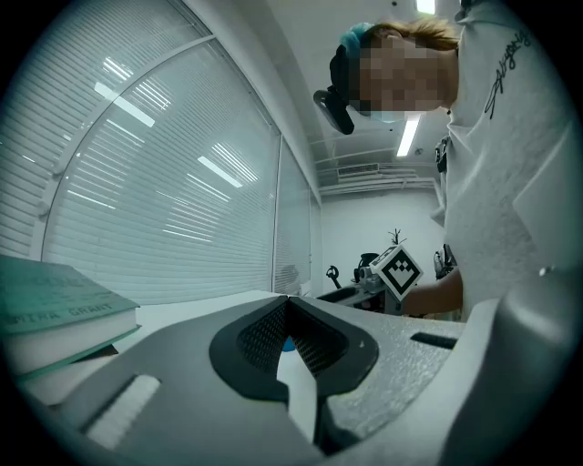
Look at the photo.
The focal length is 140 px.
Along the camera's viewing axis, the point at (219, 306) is 0.41 m out.
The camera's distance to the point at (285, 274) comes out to 1.20 m.
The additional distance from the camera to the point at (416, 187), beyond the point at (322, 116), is 0.78 m.
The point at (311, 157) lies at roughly 2.68 m from the camera.
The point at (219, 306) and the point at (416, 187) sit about 4.42 m from each other.
